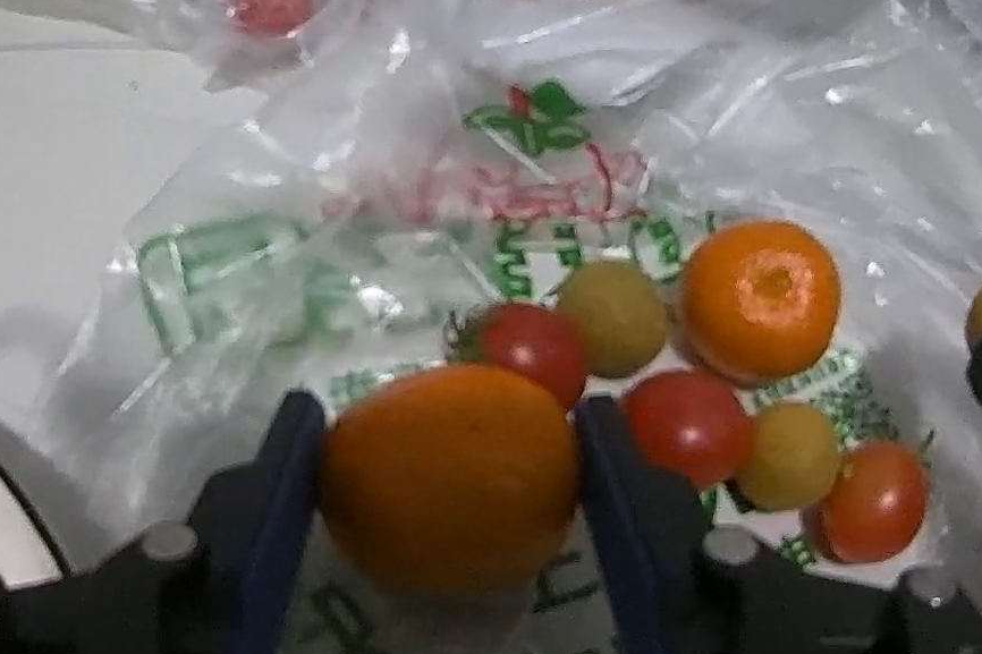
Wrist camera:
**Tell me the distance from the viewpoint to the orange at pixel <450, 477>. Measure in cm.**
9.8 cm

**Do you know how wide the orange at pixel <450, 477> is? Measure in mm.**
41 mm

